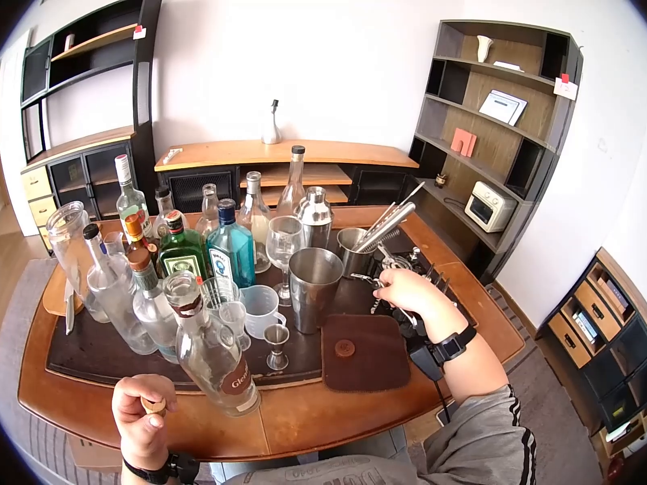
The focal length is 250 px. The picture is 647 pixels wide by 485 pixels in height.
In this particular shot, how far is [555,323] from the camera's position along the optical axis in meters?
1.116

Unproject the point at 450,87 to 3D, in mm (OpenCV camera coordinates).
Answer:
(1049, -1295, 1581)

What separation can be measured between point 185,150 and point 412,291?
158.3 centimetres

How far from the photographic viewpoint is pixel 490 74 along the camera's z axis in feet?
4.018

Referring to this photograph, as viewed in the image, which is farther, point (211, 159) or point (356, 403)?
point (211, 159)

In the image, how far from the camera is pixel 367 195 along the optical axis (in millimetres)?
1776

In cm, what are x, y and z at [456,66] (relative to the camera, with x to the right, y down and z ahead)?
(106.5, -142.4, 142.1)

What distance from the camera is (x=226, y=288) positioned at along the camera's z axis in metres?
0.486

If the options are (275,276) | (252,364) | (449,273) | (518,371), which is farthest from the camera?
(518,371)

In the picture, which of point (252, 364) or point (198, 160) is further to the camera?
point (198, 160)

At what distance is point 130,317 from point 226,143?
4.803 ft

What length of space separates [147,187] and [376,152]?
1.621 meters

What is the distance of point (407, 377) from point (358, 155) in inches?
58.89

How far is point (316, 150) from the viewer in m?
1.640

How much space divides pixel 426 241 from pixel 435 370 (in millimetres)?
544

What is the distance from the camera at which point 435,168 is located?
80.92 inches

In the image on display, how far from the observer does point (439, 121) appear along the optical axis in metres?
1.952

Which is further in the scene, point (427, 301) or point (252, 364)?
point (252, 364)

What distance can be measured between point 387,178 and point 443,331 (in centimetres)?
156.9

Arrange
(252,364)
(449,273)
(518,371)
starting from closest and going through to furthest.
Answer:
(252,364) < (449,273) < (518,371)

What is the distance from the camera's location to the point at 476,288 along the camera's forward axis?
0.652 m

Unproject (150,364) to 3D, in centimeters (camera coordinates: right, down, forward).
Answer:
(-34.6, 24.4, 36.3)

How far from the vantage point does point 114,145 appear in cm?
107.9
